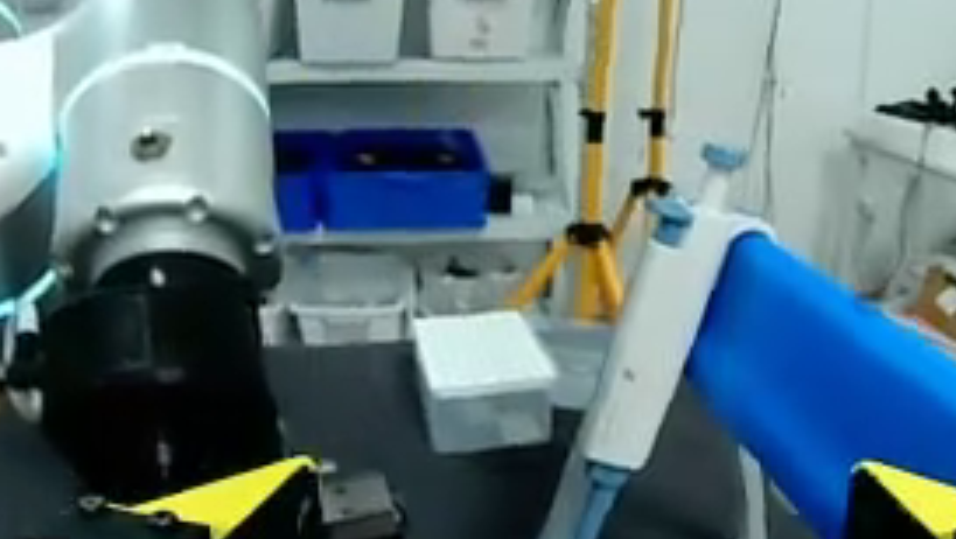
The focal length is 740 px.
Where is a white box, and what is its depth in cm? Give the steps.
Position in the image: (485, 365)
Opposite edges: (420, 389), (556, 373)
Apparent size = sqrt((556 - 420)^2 + (389 - 373)^2) = 137 px
Physical size: about 10.9 cm
Distance from the camera = focal length * physical size / apparent size = 740 * 10.9 / 137 = 58.9 cm
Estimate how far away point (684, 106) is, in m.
2.546
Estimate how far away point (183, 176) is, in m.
0.230
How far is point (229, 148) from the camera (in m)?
0.253
